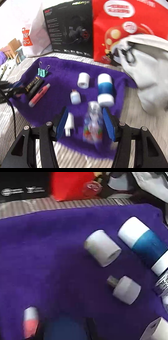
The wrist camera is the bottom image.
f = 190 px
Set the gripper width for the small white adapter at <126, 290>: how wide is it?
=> My estimate is 2.3 cm.
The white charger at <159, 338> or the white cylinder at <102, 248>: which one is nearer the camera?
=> The white charger is closer to the camera.
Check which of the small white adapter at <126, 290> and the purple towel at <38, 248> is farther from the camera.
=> The purple towel.
